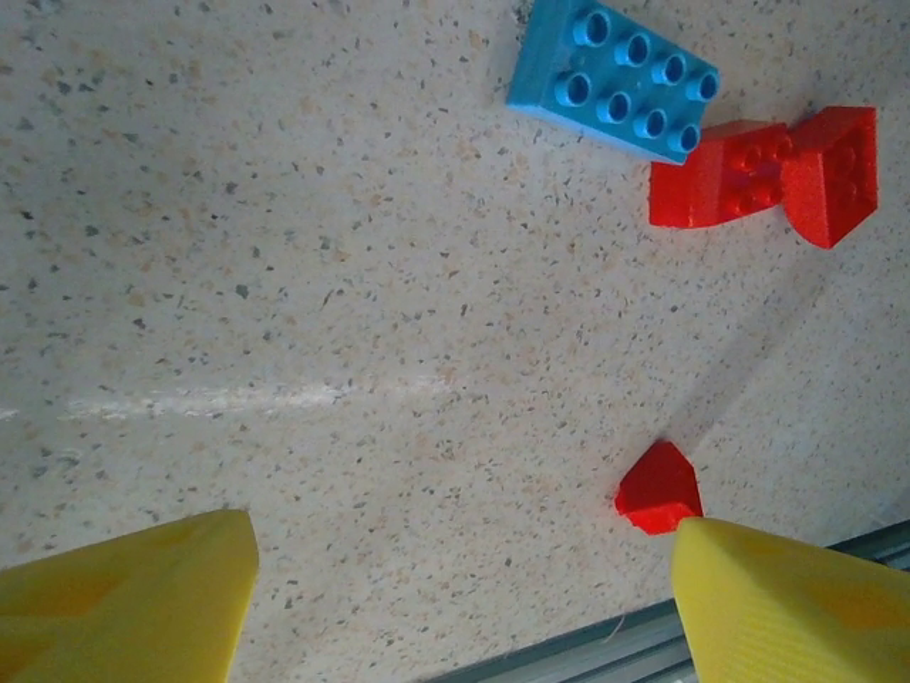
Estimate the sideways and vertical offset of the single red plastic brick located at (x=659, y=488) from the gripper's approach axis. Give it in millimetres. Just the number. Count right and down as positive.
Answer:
(92, 107)
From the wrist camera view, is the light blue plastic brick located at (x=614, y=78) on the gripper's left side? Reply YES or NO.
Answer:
NO
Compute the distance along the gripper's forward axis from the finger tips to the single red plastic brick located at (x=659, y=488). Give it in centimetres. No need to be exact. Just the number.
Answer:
13
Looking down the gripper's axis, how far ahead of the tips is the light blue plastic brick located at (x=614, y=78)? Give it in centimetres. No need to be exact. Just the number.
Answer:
11
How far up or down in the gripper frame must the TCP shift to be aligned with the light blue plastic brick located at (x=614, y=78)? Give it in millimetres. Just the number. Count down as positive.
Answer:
-68
